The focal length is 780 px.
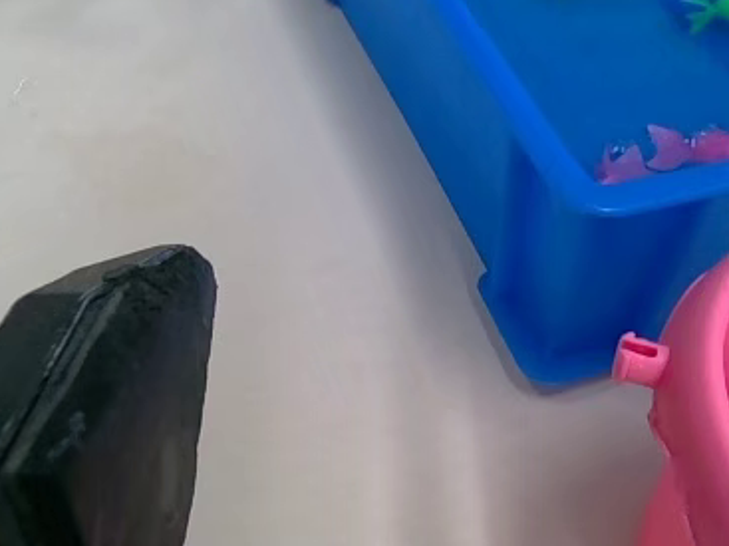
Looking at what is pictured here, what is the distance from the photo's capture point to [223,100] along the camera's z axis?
34.8 cm

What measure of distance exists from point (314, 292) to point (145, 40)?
182 millimetres

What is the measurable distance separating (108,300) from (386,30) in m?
0.27

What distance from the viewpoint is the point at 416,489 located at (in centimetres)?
22.9

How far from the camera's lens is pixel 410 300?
0.895 feet

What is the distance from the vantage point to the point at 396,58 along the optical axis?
0.32 meters

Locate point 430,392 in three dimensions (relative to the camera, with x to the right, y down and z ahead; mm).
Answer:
(21, 38, 250)

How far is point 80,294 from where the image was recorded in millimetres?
76

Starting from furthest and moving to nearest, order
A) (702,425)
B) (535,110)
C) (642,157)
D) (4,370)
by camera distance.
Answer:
1. (642,157)
2. (535,110)
3. (702,425)
4. (4,370)

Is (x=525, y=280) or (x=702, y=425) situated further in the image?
(x=525, y=280)

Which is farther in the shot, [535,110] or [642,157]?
[642,157]

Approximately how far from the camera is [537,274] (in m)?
0.23

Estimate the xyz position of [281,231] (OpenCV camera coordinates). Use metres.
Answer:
(-0.031, -0.016, 0.293)

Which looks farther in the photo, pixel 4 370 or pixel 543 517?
pixel 543 517

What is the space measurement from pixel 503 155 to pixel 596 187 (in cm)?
4.8

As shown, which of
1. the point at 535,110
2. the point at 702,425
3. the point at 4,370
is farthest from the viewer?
the point at 535,110

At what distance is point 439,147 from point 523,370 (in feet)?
0.33

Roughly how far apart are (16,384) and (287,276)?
216 millimetres

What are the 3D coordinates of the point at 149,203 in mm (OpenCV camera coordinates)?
(-81, -27, 303)

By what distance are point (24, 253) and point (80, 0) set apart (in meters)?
0.18

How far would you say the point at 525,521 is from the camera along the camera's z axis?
0.22m

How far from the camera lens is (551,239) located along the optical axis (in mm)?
213

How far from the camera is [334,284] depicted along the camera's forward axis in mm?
276
